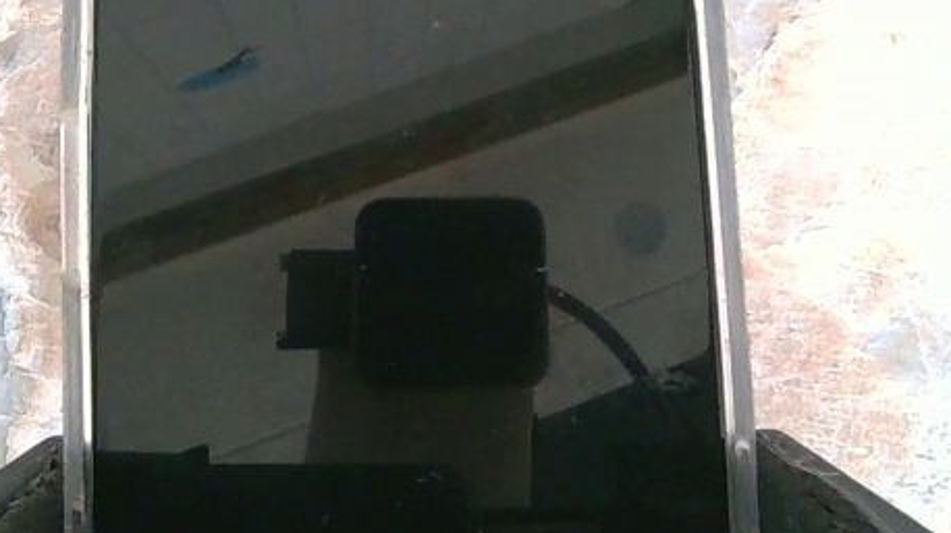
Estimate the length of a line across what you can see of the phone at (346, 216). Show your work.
Real size ~ 8.0 cm
Edge pixels: (70, 217), (732, 215)
Size in the image = sqrt((732 - 70)**2 + (217 - 215)**2) = 662 px
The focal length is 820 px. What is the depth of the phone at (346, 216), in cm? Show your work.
Distance from the camera = focal length * real size / size in the image = 820 * 8.0 / 662 = 9.9 cm
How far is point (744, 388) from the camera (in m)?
0.094
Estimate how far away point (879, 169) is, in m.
0.099
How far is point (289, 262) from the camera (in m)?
0.095
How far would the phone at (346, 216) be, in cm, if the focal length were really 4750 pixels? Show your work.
Distance from the camera = focal length * real size / size in the image = 4750 * 8.0 / 662 = 57.4 cm
